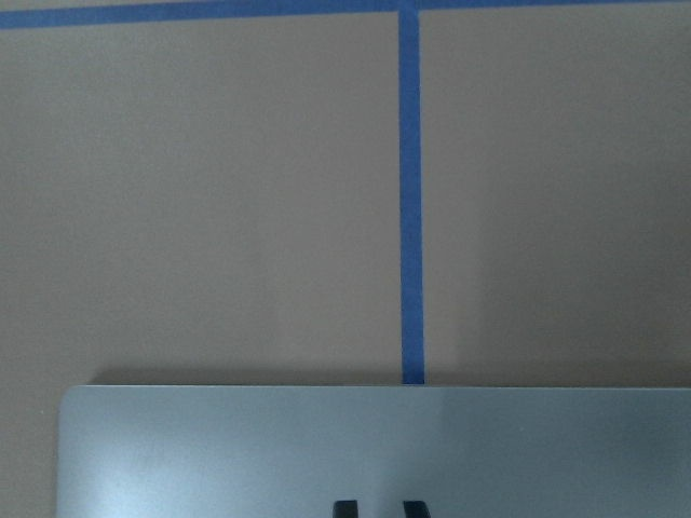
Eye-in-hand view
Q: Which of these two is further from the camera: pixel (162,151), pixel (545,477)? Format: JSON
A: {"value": "pixel (162,151)"}
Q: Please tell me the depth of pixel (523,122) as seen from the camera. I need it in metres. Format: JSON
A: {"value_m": 0.234}
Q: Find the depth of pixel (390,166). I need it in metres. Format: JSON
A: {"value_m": 0.237}
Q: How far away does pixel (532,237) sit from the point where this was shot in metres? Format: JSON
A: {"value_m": 0.229}
